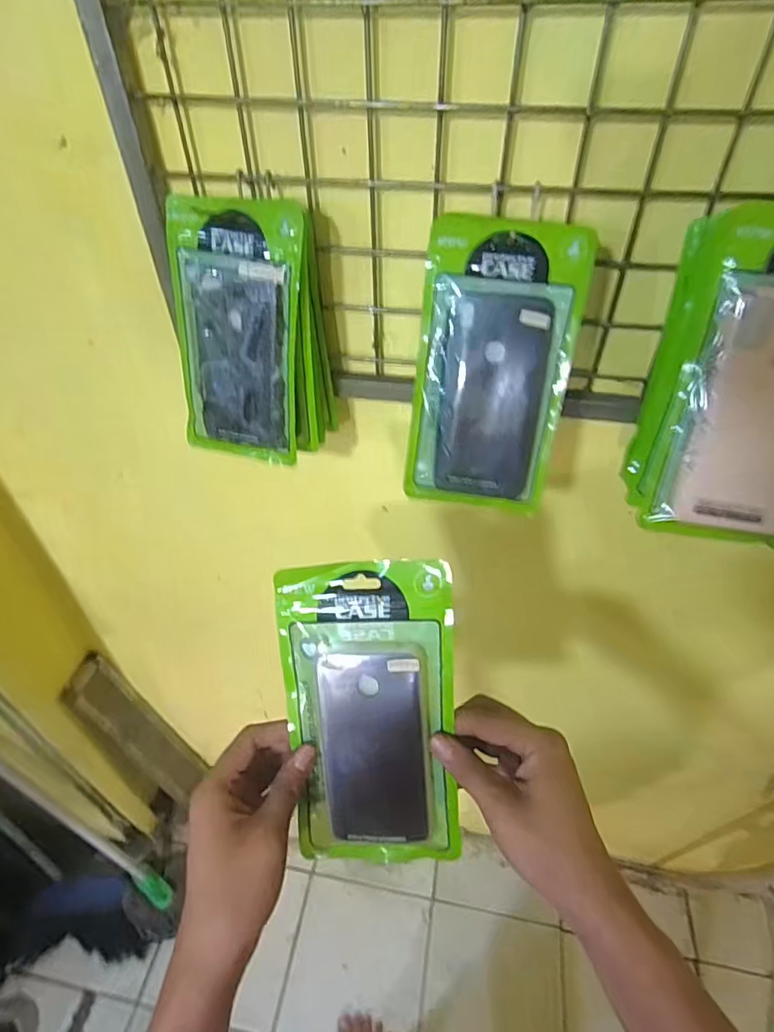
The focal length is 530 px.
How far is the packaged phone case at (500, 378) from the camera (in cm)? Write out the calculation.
Opposite edges: (515, 219), (488, 503)
Real size ≈ 22.0 cm
Size in pixels = √((515 - 488)² + (503 - 219)²) = 285 px
Distance = focal length · real size / size in pixels = 530 · 22.0 / 285 = 40.9 cm
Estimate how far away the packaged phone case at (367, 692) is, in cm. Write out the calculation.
Opposite edges: (361, 562), (377, 863)
Real size ≈ 19.9 cm
Size in pixels = √((377 - 361)² + (863 - 562)²) = 301 px
Distance = focal length · real size / size in pixels = 530 · 19.9 / 301 = 35.0 cm
